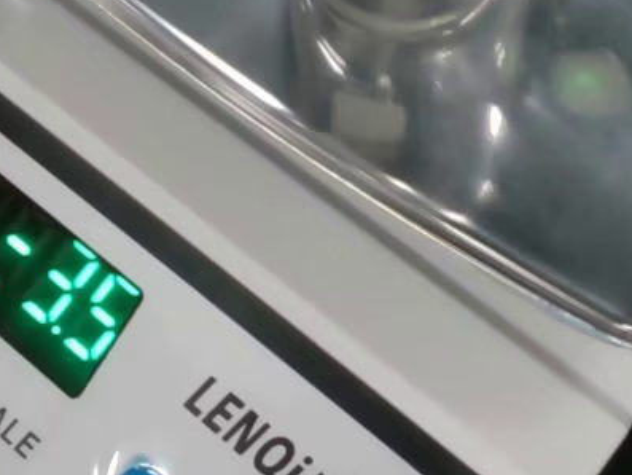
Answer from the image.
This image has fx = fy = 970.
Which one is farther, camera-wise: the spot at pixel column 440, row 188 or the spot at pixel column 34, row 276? spot at pixel column 34, row 276
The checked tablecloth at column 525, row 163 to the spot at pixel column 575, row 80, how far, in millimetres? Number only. No checked tablecloth visible.
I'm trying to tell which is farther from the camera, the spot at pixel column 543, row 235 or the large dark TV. No large dark TV visible.
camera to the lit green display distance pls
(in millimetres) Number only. 187
